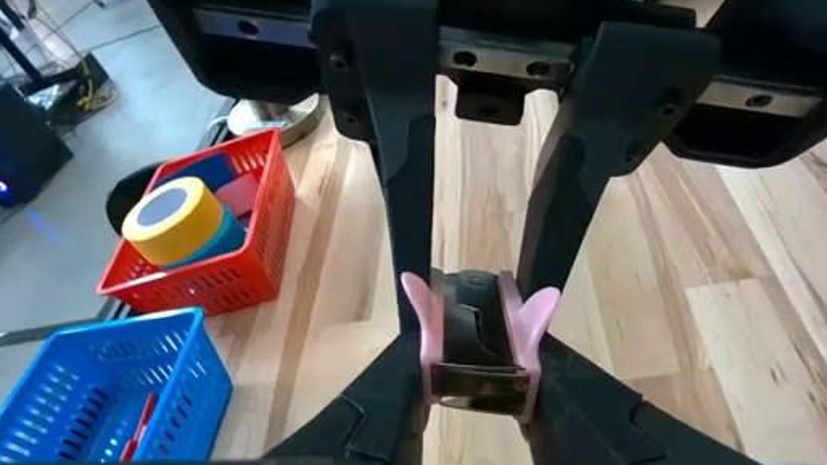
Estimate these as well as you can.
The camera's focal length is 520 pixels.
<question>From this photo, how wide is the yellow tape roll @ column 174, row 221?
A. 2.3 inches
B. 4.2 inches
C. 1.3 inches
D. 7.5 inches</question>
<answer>A.</answer>
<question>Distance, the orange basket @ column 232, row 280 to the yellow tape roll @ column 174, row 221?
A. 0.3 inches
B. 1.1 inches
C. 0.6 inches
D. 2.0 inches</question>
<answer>D.</answer>
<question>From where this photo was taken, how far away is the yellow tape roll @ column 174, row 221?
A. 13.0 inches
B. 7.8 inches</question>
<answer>A.</answer>
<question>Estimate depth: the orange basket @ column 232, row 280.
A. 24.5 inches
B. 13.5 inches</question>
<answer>B.</answer>
